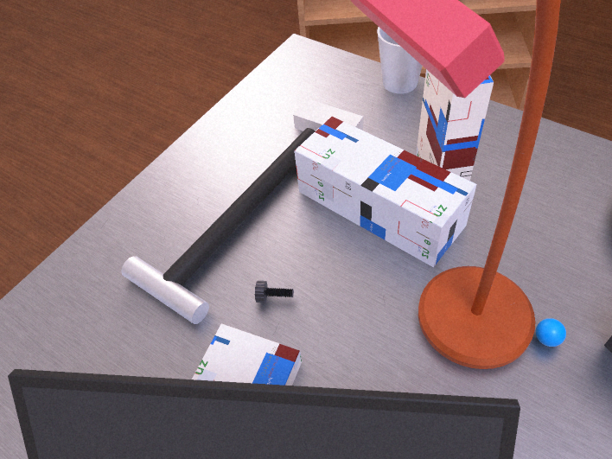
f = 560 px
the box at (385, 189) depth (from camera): 24 inches
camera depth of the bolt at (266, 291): 24 inches
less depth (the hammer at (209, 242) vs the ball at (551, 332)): the ball
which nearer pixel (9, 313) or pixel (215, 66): pixel (9, 313)
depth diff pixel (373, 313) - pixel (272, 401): 9 inches
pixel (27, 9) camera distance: 94 inches
